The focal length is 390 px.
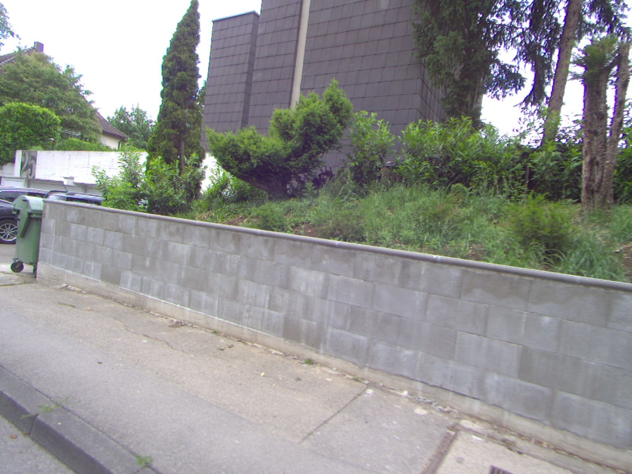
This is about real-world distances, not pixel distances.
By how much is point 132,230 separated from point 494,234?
4.93 meters

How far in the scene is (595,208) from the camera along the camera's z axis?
4.97 metres

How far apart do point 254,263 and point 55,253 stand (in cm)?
438

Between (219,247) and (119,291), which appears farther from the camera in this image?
(119,291)

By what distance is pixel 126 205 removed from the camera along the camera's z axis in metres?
6.77

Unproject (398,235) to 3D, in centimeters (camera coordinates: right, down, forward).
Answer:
(118, -2, 555)

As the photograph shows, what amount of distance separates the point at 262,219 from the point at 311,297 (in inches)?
87.4

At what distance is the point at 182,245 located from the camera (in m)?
5.01

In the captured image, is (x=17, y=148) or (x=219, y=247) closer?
(x=219, y=247)

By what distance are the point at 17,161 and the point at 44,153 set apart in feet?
9.23

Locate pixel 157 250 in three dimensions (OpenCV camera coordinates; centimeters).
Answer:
(-212, 18, 527)

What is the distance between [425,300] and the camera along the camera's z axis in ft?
10.9

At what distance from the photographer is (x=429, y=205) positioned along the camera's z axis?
6.16m

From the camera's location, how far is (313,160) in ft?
23.2

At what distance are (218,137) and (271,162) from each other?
3.59 ft

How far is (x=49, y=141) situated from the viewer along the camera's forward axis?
2095 cm

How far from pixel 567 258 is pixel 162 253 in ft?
15.7

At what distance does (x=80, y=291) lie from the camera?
6.18 m

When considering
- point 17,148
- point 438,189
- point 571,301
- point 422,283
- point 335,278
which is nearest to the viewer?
point 571,301

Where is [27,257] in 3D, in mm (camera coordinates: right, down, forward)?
(-5254, 363, 7206)

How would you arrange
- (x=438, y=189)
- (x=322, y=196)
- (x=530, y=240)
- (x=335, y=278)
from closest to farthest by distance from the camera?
(x=335, y=278)
(x=530, y=240)
(x=322, y=196)
(x=438, y=189)

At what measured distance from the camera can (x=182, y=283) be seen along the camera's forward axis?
196 inches

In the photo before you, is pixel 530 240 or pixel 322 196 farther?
pixel 322 196
